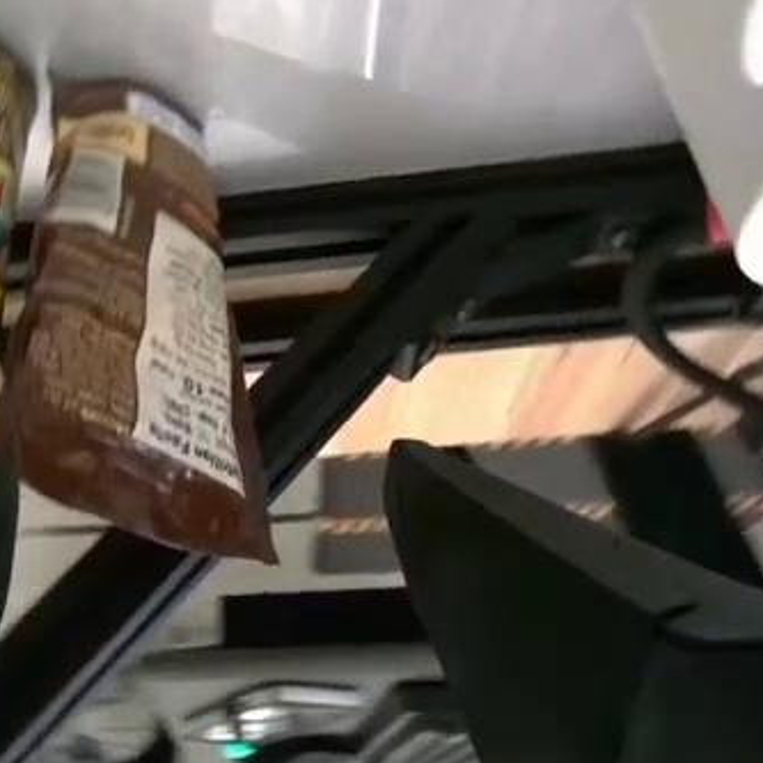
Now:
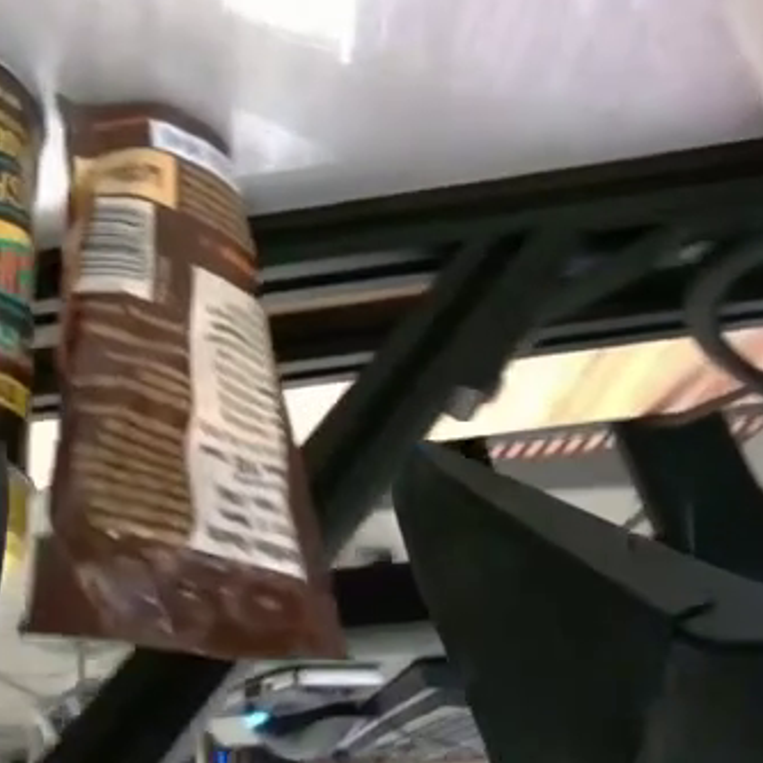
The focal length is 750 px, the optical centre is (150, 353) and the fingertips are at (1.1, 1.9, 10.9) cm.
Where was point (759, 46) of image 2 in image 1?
[656, 39]
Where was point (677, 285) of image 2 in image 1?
[614, 284]
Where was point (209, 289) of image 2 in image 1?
[170, 233]
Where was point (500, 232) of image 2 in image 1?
[445, 214]
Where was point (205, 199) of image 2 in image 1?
[173, 160]
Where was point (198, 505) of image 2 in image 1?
[144, 406]
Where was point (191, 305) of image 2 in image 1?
[152, 243]
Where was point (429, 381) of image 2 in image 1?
[370, 340]
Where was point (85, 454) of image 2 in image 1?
[43, 340]
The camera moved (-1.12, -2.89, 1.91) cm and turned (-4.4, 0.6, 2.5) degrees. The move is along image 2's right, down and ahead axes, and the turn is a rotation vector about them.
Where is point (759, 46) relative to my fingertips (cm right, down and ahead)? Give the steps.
Match in image 1: (656, 39)
Lens distortion: small
With the camera's turn undone = (656, 39) rotated by (4.4, -0.6, -2.5) degrees = (647, -51)
Disparity in x = 647 - 759 = -112 px
Pixels from centre = 647 - 150 = 497 px
Depth = (focal length · move right - pixels from centre · move ahead) / disparity = (750 · (-1.12) - 497 · 1.91) / (-112) = (-840 - 949.27) / (-112) = -1789.27 / (-112) = 16.0 cm
Right of the camera ≈ 13.2 cm
Down from the camera ≈ -6.6 cm
Offset = (right, down, depth) - fingertips = (13.2, -6.6, 16.0) - (1.1, 1.9, 10.9) = (12.1, -8.5, 5.1) cm
Is that point where the fingertips would close? no
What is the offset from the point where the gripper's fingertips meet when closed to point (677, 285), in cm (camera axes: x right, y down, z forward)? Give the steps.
Match in image 1: (614, 284)
Lens distortion: small
With the camera's turn undone = (614, 284) rotated by (4.4, -0.6, -2.5) degrees = (604, 206)
Disparity in y = 206 - 285 = -79 px
Pixels from centre = 206 - 353 = -147 px
Depth = (focal length · move down - pixels from centre · move ahead) / disparity = (750 · (-2.89) - (-147) · 1.91) / (-79) = (-2167.5 - (-280.77)) / (-79) = -1886.73 / (-79) = 23.9 cm
Right of the camera ≈ 17.0 cm
Down from the camera ≈ -2.2 cm
Offset = (right, down, depth) - fingertips = (17.0, -2.2, 23.9) - (1.1, 1.9, 10.9) = (15.9, -4.1, 13.0) cm
Is that point where the fingertips would close? no
